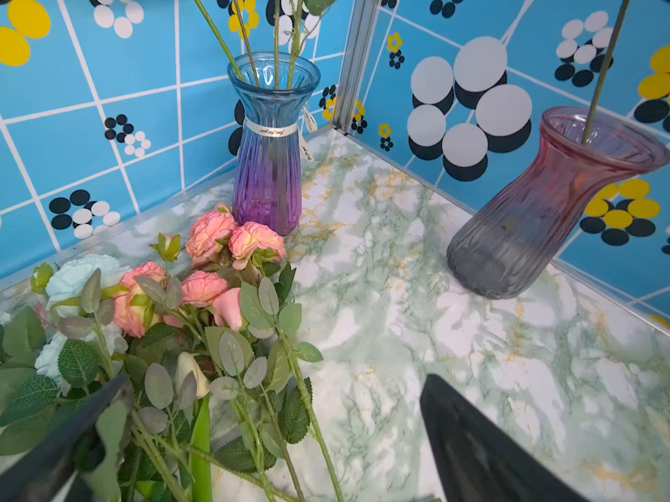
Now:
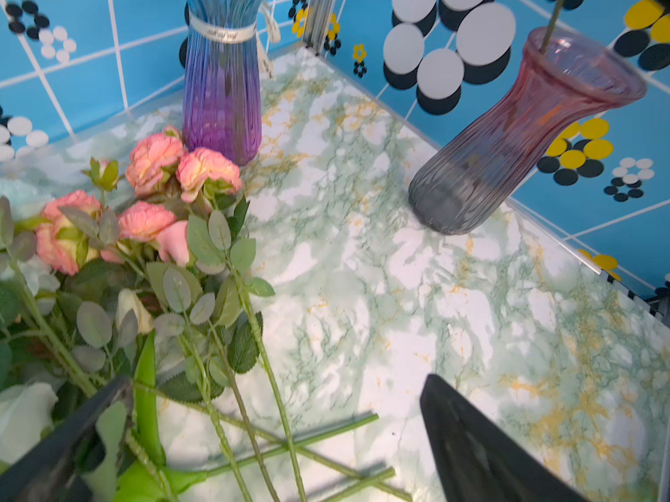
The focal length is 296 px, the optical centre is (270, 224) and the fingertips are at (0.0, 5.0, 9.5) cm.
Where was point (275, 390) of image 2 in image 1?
[328, 464]
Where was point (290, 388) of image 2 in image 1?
[343, 463]
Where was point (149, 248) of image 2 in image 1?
[205, 313]
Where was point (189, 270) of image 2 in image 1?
[241, 334]
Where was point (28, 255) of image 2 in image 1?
[109, 319]
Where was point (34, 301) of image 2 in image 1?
[110, 361]
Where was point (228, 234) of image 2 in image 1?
[276, 299]
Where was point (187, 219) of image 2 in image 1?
[239, 285]
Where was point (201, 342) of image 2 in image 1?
[253, 407]
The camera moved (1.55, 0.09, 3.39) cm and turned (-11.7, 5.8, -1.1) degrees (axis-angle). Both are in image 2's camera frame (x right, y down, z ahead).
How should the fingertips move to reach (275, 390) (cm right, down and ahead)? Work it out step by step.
Match in image 1: (328, 464)
Lens distortion: small, but non-square pixels can throw off triangulation
Estimated depth ~ 27.7 cm
Right of the camera ~ 0.4 cm
Down from the camera ~ 14.7 cm
Offset = (right, down, depth) - fingertips = (0.4, 14.7, 27.7) - (0.0, 5.0, 9.5) = (0.4, 9.7, 18.2) cm
Would the fingertips close on that exact spot? no
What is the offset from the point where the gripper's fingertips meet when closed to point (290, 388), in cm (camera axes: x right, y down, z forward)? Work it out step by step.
Match in image 1: (343, 463)
Lens distortion: small, but non-square pixels can throw off triangulation
Estimated depth ~ 29.2 cm
Right of the camera ~ 2.0 cm
Down from the camera ~ 15.3 cm
Offset = (right, down, depth) - fingertips = (2.0, 15.3, 29.2) - (0.0, 5.0, 9.5) = (2.0, 10.3, 19.7) cm
Would the fingertips close on that exact spot? no
